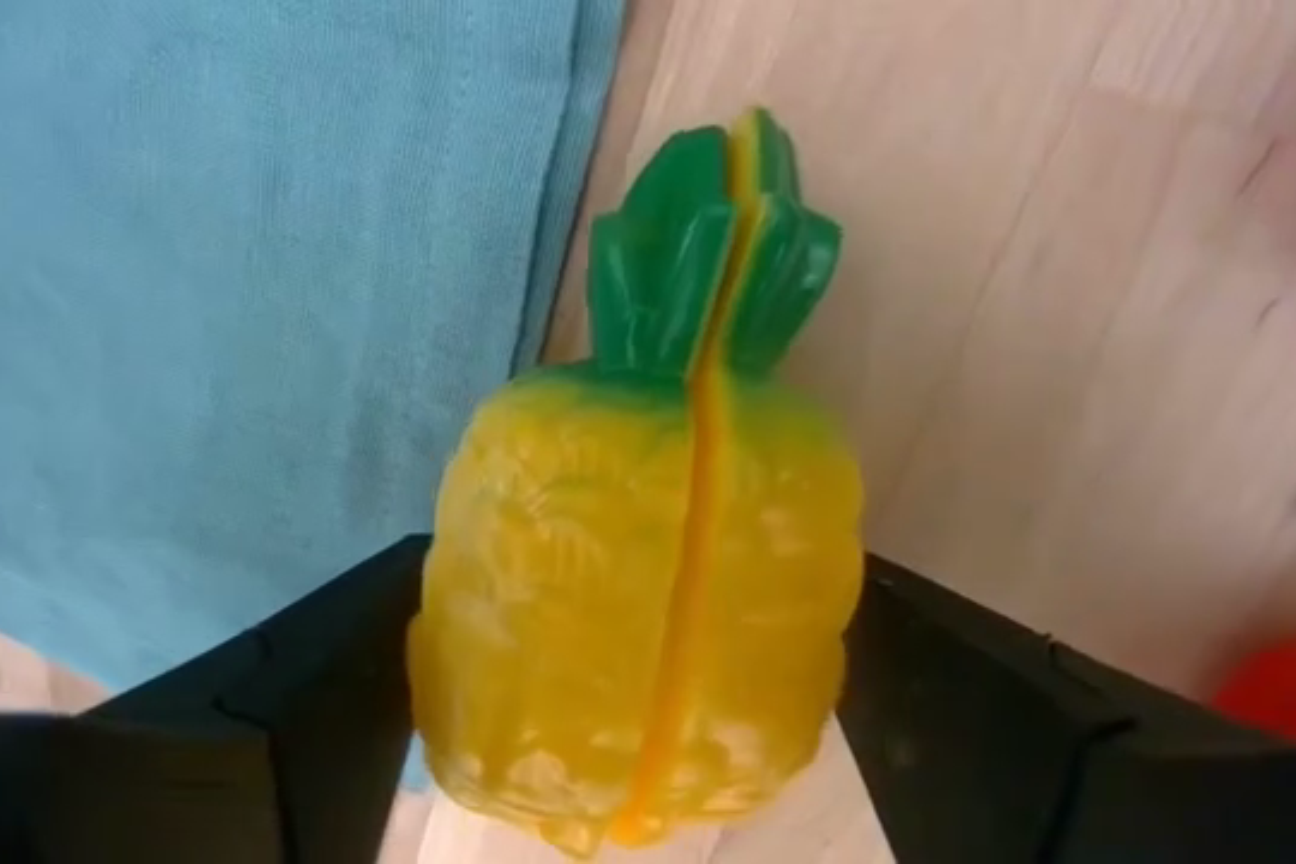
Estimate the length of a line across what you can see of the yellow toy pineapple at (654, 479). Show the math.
Real size ~ 4.2 cm
Edges: (464, 437), (860, 525)
Size in pixels = sqrt((860 - 464)**2 + (525 - 437)**2) = 406 px
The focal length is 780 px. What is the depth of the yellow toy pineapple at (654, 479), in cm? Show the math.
Distance from the camera = focal length * real size / size in pixels = 780 * 4.2 / 406 = 8.1 cm
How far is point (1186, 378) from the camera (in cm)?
9.2
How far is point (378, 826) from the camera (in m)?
0.09
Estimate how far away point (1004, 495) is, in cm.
10.0
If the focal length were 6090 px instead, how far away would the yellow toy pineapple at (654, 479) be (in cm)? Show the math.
Distance from the camera = focal length * real size / size in pixels = 6090 * 4.2 / 406 = 63.0 cm
